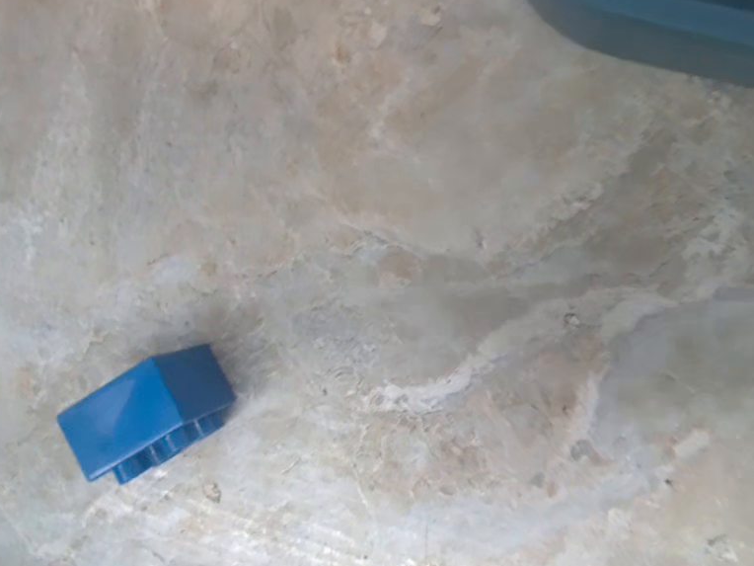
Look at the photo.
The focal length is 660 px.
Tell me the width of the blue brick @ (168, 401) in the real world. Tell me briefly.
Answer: 2.4 cm wide.
